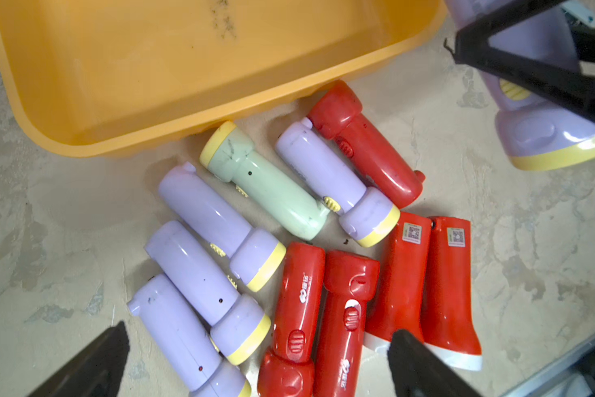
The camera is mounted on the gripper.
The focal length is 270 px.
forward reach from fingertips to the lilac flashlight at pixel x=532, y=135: 7.8 cm
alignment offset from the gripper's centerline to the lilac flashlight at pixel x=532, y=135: 14.4 cm to the right, then 4.8 cm up
